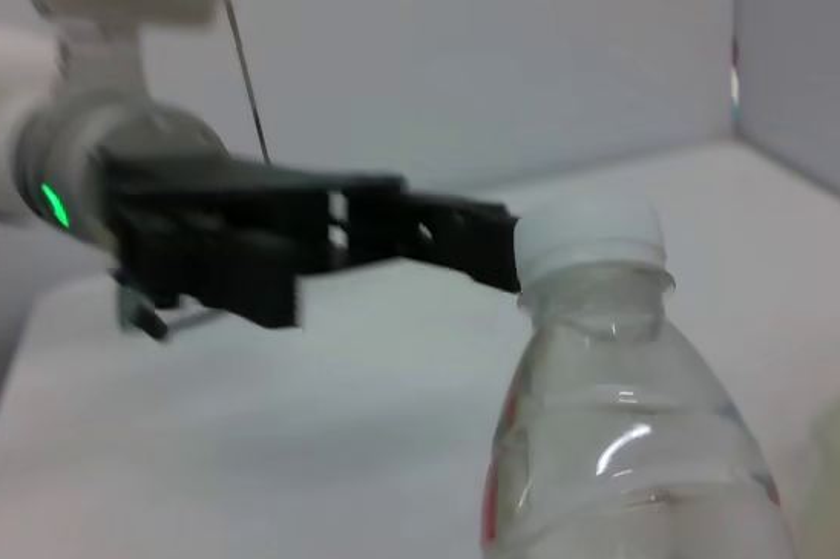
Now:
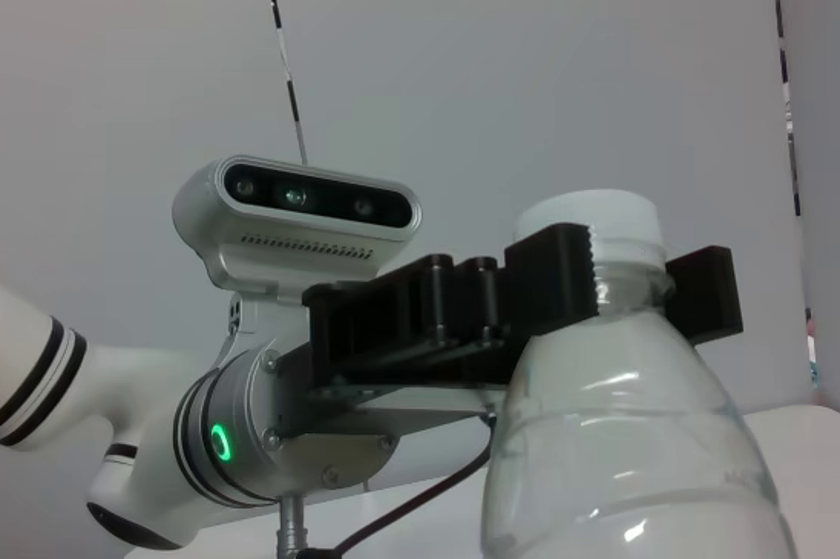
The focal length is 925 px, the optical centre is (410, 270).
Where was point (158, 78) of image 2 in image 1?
out of view
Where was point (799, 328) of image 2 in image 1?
[722, 59]
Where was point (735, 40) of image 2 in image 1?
out of view
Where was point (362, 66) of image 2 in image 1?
out of view
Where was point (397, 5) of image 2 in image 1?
out of view
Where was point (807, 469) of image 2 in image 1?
[713, 203]
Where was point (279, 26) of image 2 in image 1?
out of view
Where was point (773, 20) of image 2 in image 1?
out of view
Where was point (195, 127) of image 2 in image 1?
out of view
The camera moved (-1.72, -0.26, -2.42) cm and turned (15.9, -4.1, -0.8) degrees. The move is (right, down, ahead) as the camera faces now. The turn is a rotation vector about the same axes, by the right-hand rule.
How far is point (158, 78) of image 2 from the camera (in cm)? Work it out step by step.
Same point in image 1: out of view, so can't triangulate
Depth by eye ≈ 72.4 cm
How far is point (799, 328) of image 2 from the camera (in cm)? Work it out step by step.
Same point in image 1: (722, 59)
Lens distortion: small
Corrected for the turn = (722, 59) rotated by (-15.9, 4.1, 0.8) degrees = (791, 322)
Disparity in x = 791 − 799 = -8 px, too small to triangulate
Depth by eye ≈ 81.3 cm
